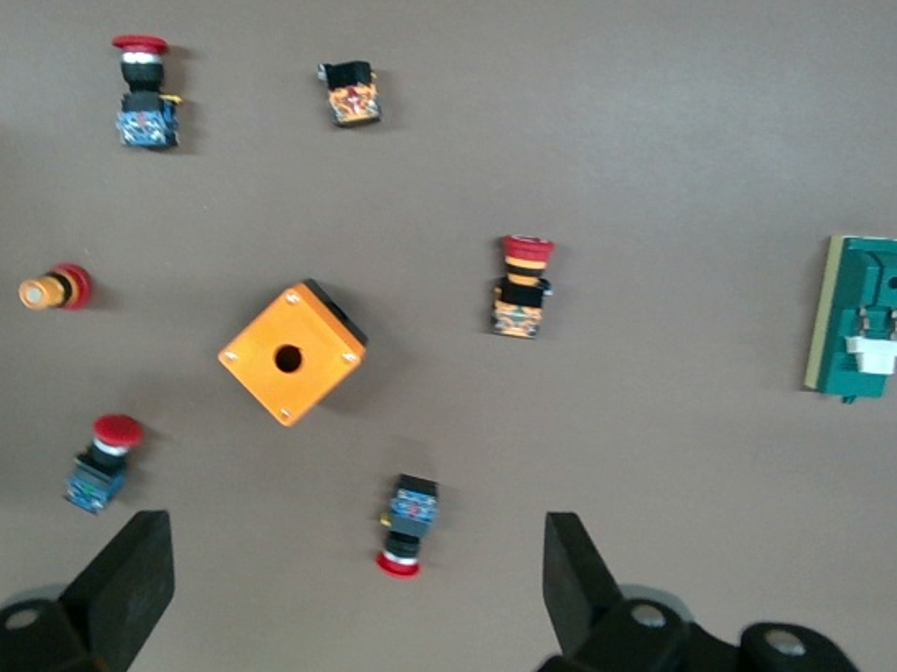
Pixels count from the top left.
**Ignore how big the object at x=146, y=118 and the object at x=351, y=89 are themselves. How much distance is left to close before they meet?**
~10.9 centimeters

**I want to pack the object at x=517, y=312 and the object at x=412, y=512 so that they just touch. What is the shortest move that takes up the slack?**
~13.7 centimeters

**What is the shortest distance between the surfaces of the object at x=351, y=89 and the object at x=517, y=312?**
~12.6 centimeters

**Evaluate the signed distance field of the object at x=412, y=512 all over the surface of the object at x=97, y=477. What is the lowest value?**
~20.9 centimeters

